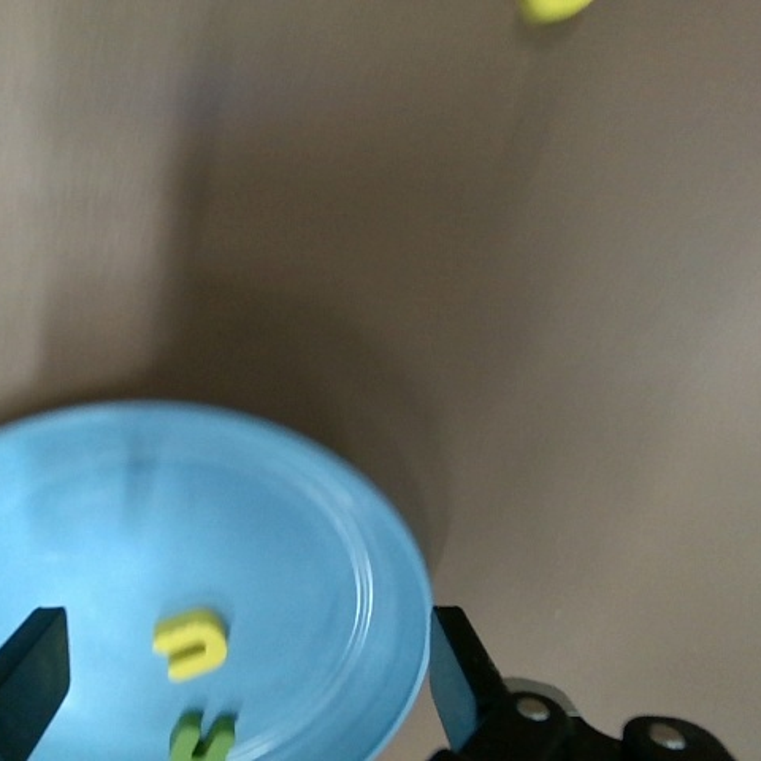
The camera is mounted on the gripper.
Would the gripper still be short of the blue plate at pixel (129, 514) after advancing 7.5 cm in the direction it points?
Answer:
no
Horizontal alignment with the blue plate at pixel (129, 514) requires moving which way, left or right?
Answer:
left
